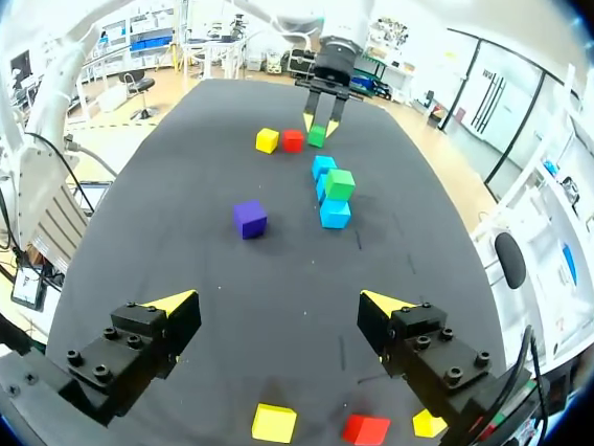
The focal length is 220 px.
1. What's the depth of the spot at column 281, row 60 in this frame in m? Roughly is fine.
3.10 meters.
2. Report the depth value at the spot at column 287, row 83. Give it in m. Roughly is fine.
2.91 meters.
3. Where along the depth axis is the spot at column 412, row 290, counting from the camera in m? Roughly is fine.
0.26 meters.
4. Has the spot at column 215, row 319 got more than 0.47 meters of space between it and the camera? Answer yes or no.
No.
